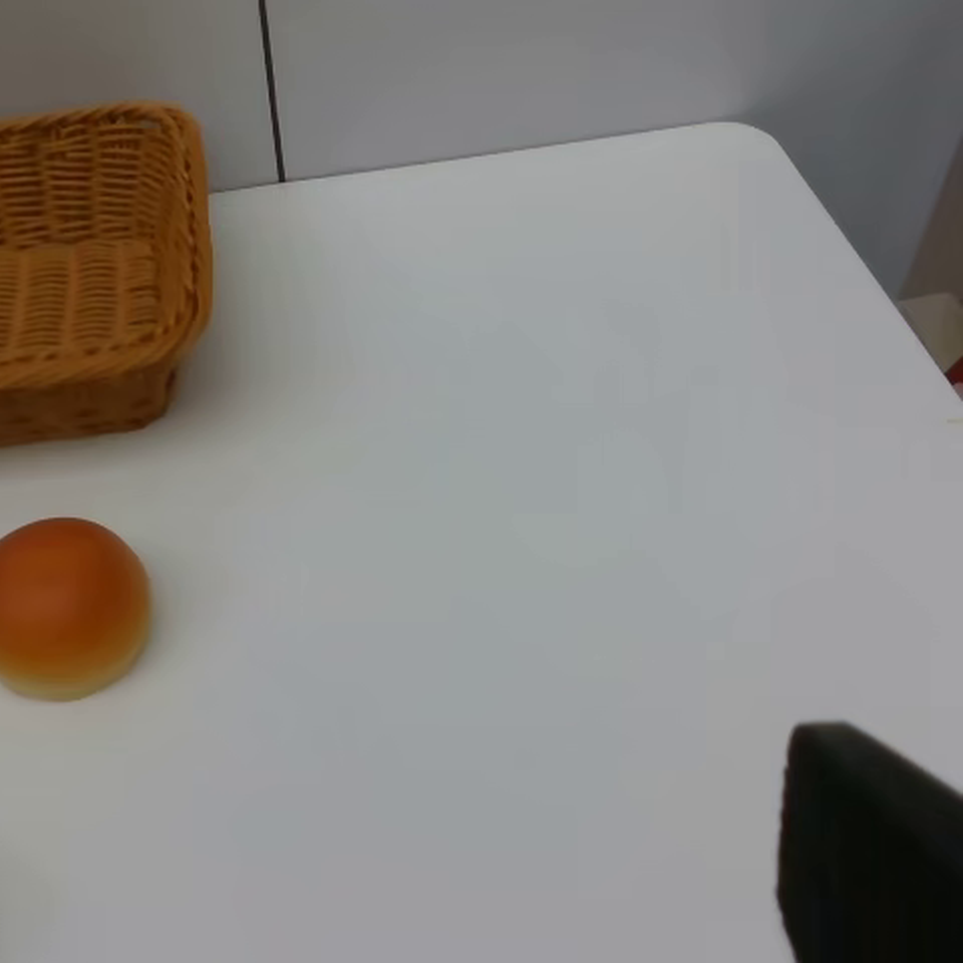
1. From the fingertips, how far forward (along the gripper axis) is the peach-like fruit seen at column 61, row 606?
About 27.6 centimetres.
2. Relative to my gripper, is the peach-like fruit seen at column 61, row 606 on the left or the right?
Left.
